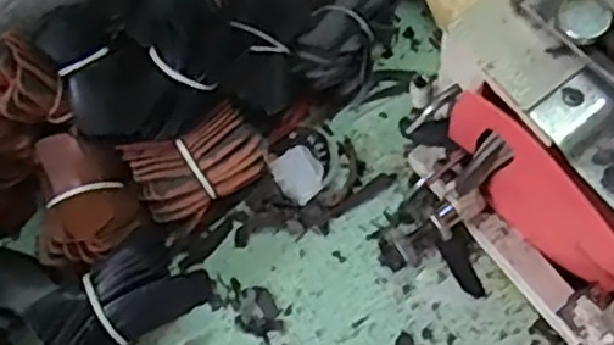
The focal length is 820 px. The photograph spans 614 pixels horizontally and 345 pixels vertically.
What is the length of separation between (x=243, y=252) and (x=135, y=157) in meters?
0.087

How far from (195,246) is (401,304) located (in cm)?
13.2

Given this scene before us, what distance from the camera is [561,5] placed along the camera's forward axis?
373 mm

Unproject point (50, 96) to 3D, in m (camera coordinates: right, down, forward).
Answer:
(-0.151, -0.045, 0.494)

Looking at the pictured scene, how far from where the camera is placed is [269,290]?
19.65 inches

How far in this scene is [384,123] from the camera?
21.02 inches

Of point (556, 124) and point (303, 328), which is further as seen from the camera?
point (303, 328)

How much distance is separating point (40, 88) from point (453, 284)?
0.885 ft

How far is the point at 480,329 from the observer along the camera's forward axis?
0.475 m

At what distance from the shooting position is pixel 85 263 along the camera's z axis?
0.496 m

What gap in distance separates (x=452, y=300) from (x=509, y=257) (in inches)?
1.69

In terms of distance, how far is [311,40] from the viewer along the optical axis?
1.659 ft

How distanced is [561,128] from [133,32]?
26.2cm

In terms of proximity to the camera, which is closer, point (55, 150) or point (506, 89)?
point (506, 89)

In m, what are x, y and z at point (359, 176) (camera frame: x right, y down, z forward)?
(0.034, 0.002, 0.519)

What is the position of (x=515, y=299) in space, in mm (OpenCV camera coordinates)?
(125, 76, 480)

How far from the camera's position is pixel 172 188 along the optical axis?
49.2 cm

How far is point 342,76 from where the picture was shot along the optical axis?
1.673ft

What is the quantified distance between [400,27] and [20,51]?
0.796 feet

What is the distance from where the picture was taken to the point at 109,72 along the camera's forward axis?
0.496 metres

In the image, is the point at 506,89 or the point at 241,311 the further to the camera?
the point at 241,311
